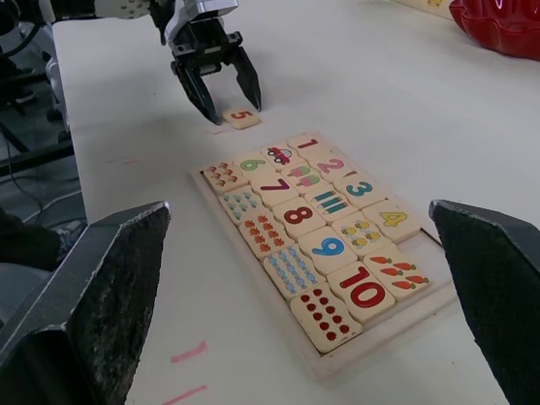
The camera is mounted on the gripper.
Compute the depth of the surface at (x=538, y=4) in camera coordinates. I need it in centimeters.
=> Maybe 55.7 centimeters.
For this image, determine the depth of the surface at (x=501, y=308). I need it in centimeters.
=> Around 7.5 centimeters.
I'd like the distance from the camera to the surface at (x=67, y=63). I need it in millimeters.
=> 537 millimeters or so.
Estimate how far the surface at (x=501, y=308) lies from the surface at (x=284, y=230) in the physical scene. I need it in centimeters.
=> approx 19.6 centimeters
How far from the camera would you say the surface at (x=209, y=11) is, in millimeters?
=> The camera is 340 millimeters from the surface at (x=209, y=11).
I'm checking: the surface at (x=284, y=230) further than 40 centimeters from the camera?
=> No.
